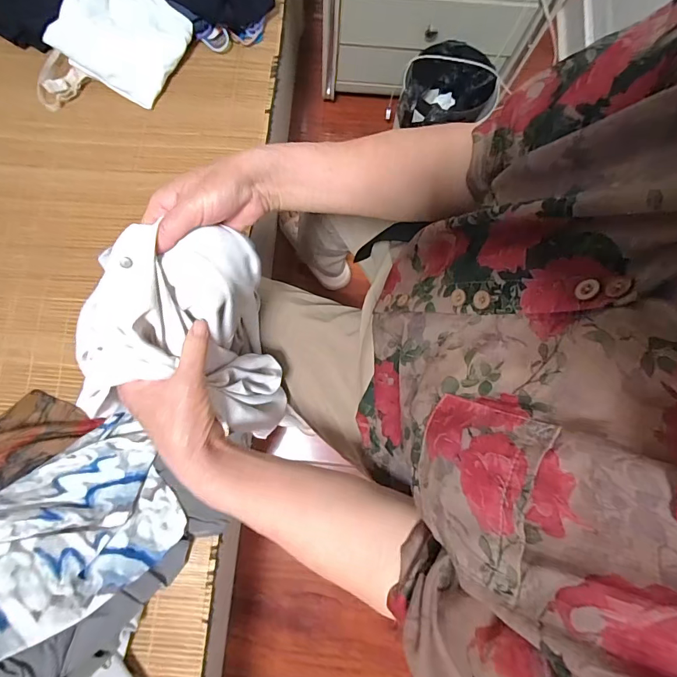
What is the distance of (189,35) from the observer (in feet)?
2.192

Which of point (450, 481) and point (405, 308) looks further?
point (405, 308)

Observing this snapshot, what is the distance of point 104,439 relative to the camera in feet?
1.900

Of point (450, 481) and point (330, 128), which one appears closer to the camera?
point (450, 481)

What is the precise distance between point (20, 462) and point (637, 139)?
0.730 meters

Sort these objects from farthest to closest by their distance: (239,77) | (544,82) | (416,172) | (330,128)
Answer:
(330,128) → (239,77) → (416,172) → (544,82)

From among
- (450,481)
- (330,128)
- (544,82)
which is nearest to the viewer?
(450,481)

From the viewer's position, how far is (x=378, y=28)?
861 mm

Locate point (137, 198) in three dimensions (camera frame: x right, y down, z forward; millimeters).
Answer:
(-344, -240, 662)

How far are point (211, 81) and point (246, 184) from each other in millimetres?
530

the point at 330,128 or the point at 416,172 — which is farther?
the point at 330,128

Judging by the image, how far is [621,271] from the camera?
0.703 feet

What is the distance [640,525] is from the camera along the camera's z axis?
0.593 ft

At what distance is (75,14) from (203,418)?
2.389 ft

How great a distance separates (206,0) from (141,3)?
0.114 metres

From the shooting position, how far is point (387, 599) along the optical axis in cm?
33.4

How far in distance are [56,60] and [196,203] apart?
67.6cm

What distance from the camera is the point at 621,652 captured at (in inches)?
6.57

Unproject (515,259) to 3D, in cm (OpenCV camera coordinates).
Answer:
(10.9, -5.0, 25.7)

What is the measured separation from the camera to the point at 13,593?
48.1cm

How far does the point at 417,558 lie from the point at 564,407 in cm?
16.4

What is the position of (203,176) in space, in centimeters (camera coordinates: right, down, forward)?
(-10.8, -13.0, 31.1)

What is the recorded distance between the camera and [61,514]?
0.527 metres
